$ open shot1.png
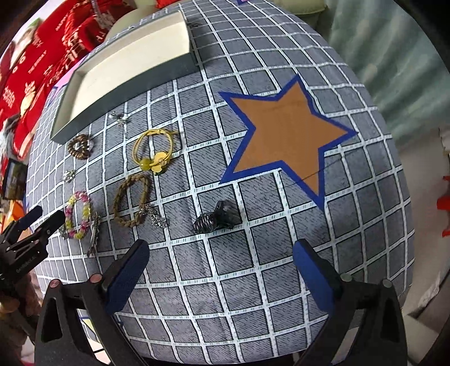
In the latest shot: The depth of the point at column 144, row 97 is 19 cm.
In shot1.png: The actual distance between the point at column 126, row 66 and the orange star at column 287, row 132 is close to 29 cm.
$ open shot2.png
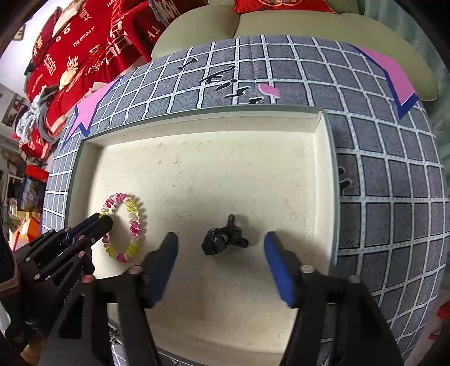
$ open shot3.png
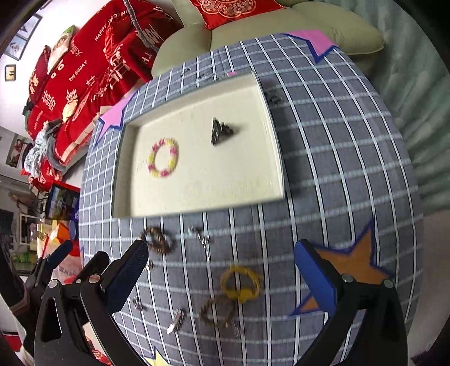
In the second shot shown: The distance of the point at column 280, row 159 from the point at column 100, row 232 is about 18 cm.
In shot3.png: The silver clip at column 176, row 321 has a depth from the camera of 22 cm.
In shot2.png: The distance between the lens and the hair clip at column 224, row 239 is 11 cm.
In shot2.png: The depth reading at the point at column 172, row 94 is 19 cm.
